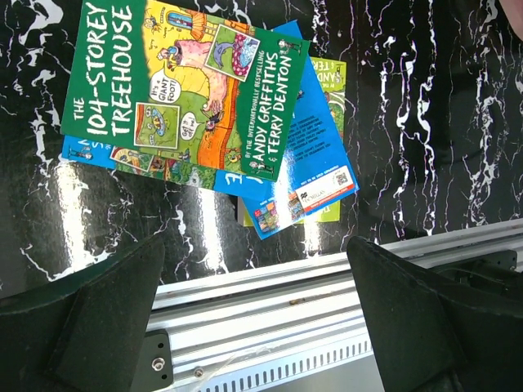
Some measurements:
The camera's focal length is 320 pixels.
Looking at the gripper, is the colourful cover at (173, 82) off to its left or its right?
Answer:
left
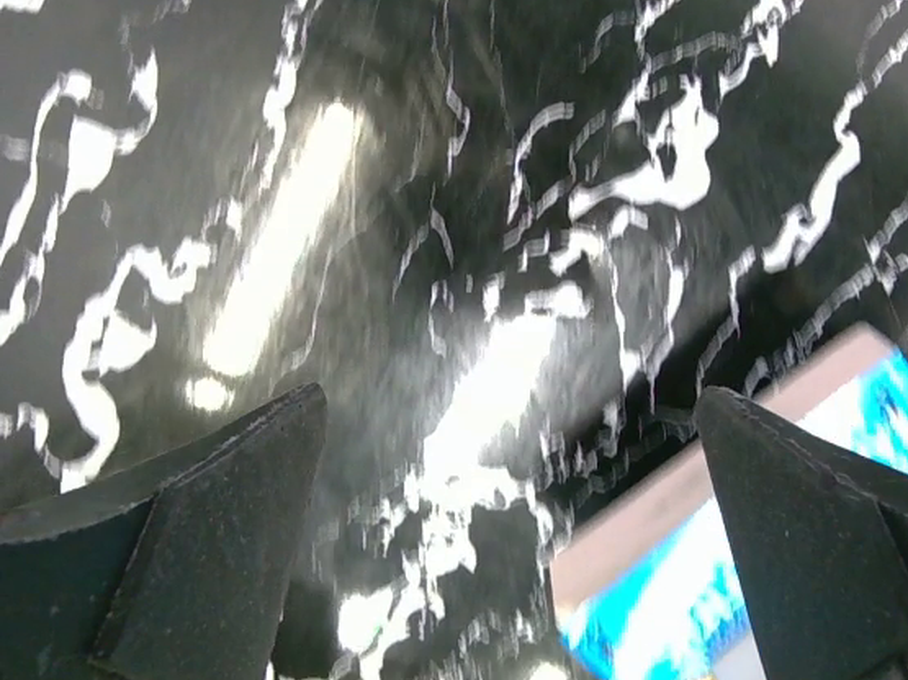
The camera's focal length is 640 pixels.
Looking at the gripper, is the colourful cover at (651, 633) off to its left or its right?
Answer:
right
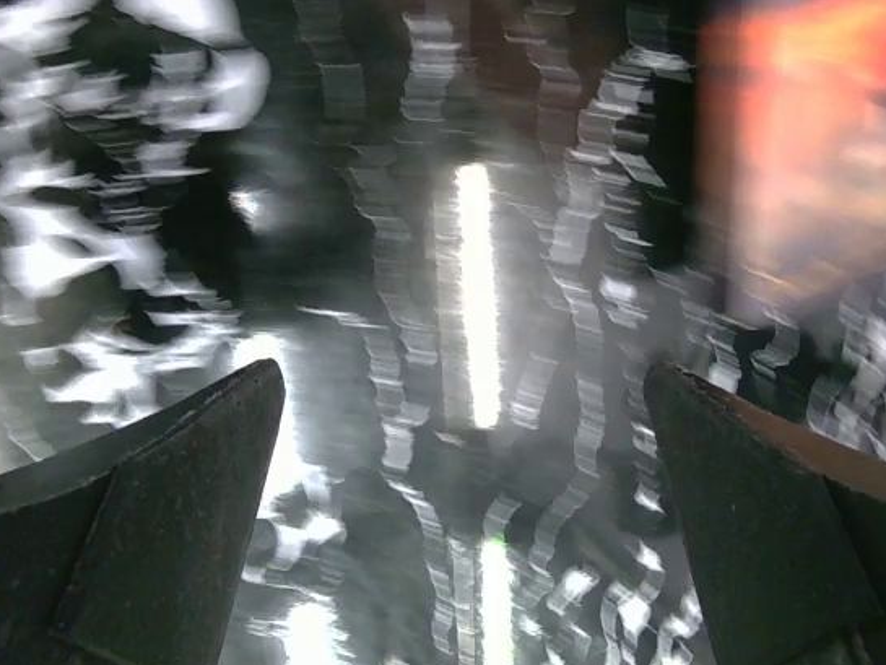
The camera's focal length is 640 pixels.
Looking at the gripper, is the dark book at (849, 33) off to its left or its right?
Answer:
right
